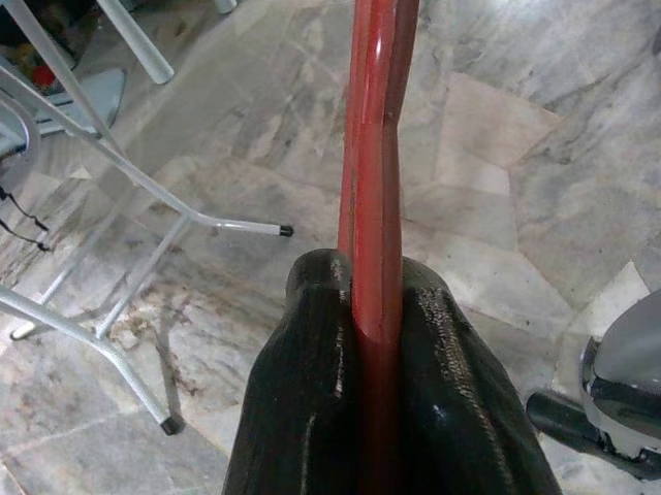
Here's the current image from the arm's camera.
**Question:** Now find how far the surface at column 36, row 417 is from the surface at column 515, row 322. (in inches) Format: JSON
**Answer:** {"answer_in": 42.8}

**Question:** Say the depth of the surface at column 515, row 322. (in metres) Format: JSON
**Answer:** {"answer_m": 0.797}

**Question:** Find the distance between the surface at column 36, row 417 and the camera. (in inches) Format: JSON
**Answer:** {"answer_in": 38.5}

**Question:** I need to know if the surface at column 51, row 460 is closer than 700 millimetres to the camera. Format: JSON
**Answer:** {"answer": false}

